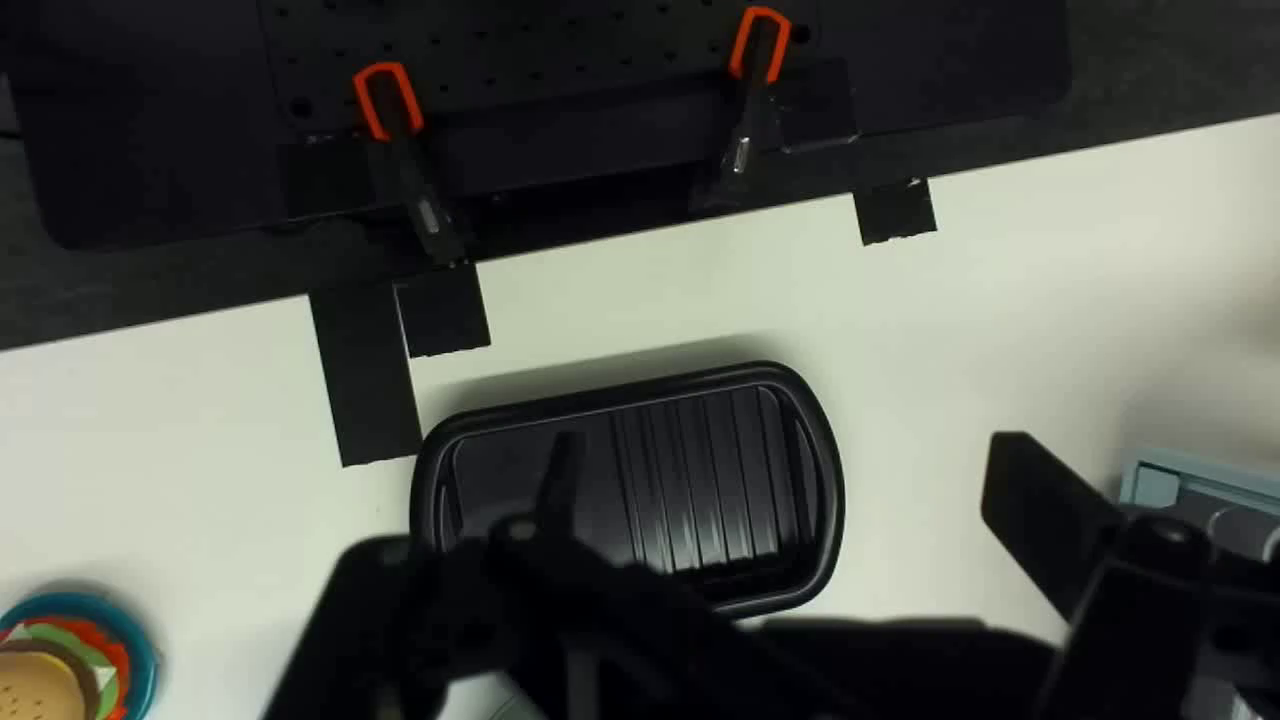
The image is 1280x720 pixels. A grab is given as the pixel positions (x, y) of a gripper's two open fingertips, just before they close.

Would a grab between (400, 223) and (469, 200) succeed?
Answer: Yes

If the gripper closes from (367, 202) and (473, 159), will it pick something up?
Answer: Yes

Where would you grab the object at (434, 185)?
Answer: [[386, 176], [449, 157]]

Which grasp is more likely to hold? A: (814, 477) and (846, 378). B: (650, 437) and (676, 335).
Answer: B

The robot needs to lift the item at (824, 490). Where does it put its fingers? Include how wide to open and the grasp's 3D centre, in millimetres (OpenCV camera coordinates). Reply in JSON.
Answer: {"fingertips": [[655, 421], [676, 352]], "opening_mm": 46, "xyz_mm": [14, 15, 465]}

